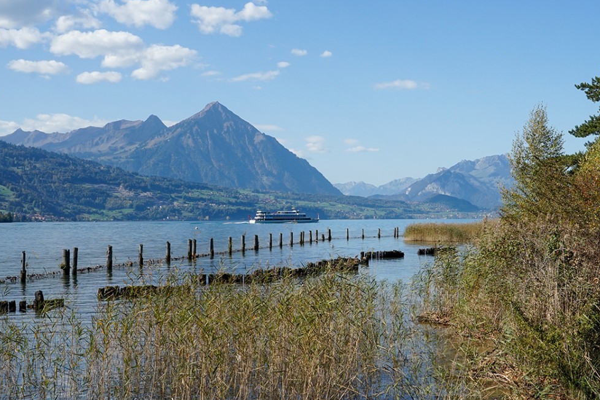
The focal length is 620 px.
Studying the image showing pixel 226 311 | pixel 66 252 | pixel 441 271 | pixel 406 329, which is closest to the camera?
pixel 226 311

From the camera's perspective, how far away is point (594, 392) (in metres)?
8.70

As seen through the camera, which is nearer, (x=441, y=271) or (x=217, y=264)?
(x=441, y=271)

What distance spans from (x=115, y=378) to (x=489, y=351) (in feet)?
23.9

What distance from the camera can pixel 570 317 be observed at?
35.6 feet

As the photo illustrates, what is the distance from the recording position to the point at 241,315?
11.3 m

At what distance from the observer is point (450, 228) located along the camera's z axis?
65547 mm

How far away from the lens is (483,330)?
14.6 m

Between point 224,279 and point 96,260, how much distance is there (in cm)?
3011

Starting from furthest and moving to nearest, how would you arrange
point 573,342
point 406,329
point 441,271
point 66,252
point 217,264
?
1. point 217,264
2. point 66,252
3. point 441,271
4. point 406,329
5. point 573,342

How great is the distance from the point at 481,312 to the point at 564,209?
13.0 meters

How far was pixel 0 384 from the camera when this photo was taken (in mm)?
11032

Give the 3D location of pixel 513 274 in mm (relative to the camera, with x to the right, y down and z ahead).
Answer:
(4914, 1715, 13980)

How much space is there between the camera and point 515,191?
41842mm

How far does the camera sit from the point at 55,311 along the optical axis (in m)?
20.6

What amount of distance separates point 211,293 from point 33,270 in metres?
30.8

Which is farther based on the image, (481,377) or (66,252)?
(66,252)

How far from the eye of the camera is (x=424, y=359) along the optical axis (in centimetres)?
1244

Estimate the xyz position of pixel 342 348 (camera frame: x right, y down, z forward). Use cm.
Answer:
(76, 265, 1103)

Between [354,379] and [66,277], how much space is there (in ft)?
87.2

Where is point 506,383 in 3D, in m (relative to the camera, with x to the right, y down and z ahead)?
(3.44, 3.07, 10.12)

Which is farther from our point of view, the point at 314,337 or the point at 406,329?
the point at 406,329

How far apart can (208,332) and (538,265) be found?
281 inches
